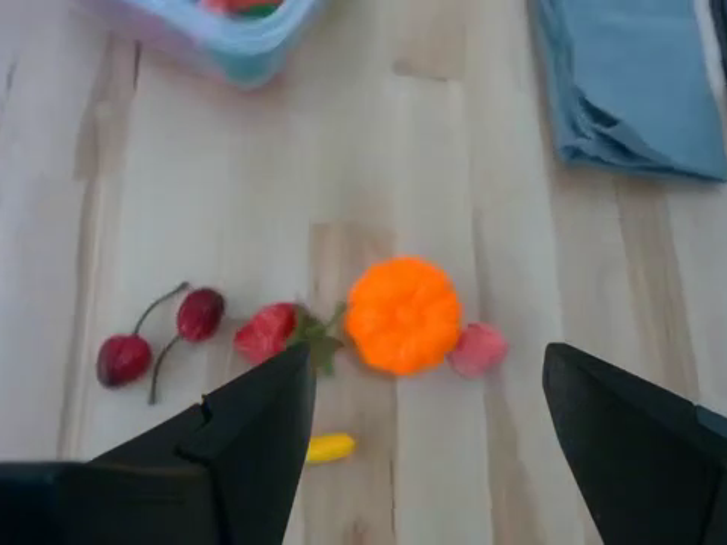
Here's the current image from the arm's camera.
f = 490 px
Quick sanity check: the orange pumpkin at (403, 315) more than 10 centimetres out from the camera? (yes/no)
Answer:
yes
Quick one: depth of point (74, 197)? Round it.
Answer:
Roughly 23 centimetres.
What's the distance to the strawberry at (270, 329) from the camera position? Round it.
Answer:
Somewhere near 20 centimetres.
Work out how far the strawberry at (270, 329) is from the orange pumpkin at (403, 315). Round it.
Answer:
6 centimetres
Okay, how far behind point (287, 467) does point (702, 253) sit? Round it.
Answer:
It's 19 centimetres farther away.
